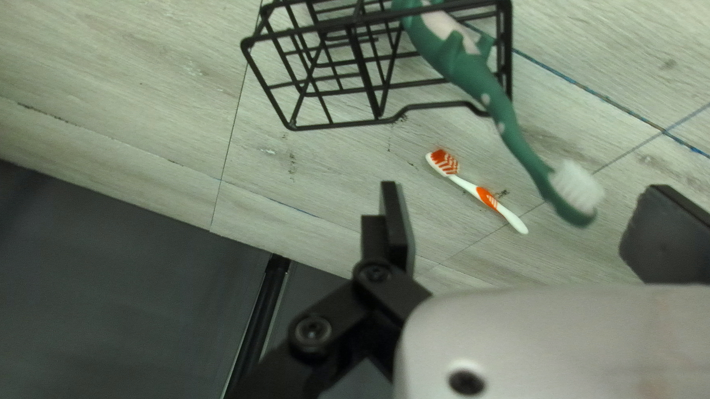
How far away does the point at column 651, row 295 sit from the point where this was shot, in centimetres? The depth is 7.9 centimetres.
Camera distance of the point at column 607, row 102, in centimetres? Its depth is about 28.9 centimetres.
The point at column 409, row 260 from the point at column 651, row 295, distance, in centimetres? Straight line: 5.5 centimetres.
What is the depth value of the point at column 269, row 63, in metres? It's 0.318 metres away.
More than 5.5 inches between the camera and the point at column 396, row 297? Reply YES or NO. NO
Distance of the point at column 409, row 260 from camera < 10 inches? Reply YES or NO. YES
